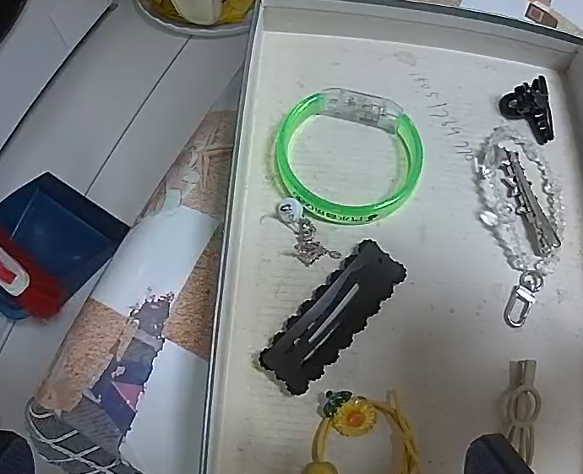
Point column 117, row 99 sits 96.9 cm from the camera.
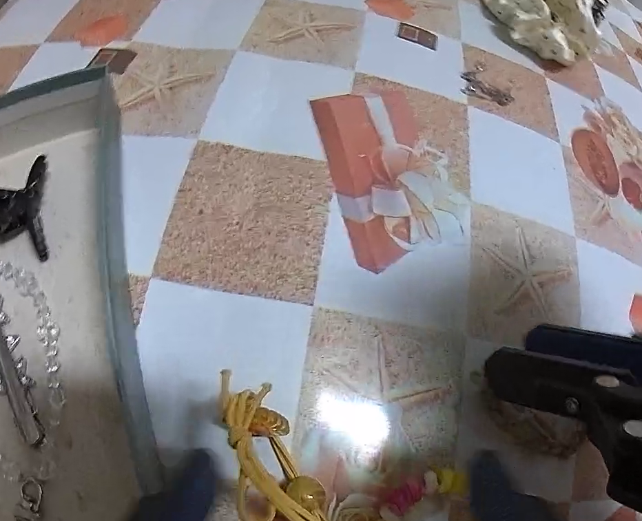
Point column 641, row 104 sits 27.7 cm from the camera.
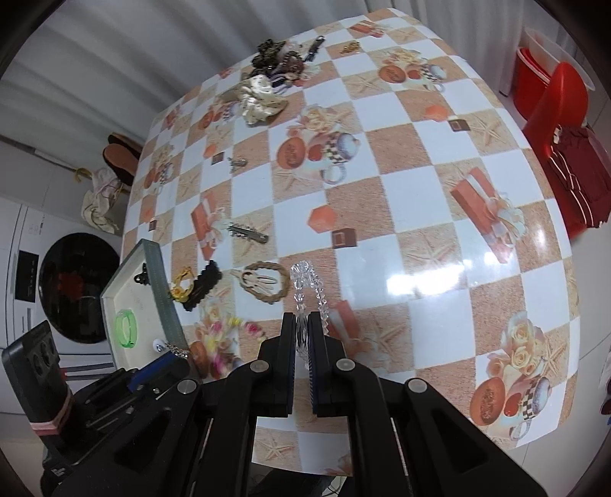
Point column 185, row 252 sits 32.5 cm from the camera.
